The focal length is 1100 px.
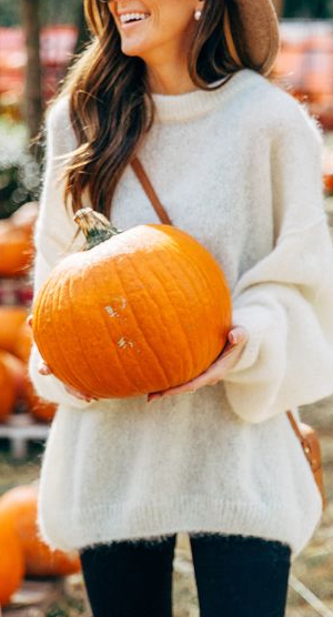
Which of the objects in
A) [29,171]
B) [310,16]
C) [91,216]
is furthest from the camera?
[310,16]

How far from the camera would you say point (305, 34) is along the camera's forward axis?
77.8 ft

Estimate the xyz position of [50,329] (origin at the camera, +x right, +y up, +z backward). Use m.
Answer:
(-0.20, -0.03, -1.88)

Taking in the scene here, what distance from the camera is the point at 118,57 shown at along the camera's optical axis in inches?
82.2

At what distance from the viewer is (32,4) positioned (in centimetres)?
834

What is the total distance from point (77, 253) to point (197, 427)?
1.24ft

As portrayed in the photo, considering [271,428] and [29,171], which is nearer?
[271,428]

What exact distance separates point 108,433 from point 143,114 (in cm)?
59

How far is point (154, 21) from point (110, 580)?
3.33ft

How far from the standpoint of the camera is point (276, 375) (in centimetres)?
190

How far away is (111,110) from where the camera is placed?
6.65ft

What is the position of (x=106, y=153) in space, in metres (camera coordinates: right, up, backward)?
(-0.11, 0.28, -1.99)

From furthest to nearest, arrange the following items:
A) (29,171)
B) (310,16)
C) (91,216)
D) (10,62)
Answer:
(310,16) > (10,62) > (29,171) > (91,216)

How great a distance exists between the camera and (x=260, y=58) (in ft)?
6.86

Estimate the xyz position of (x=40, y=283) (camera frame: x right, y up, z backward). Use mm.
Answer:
(-239, 47, -2092)

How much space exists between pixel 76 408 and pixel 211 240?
16.2 inches

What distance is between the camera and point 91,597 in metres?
2.04

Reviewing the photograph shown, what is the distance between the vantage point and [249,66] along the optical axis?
6.88ft

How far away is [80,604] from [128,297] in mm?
1989

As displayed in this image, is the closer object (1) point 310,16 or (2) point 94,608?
(2) point 94,608

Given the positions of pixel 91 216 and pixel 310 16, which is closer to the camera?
pixel 91 216

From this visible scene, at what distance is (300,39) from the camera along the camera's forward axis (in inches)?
897

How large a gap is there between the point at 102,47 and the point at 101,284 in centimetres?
53
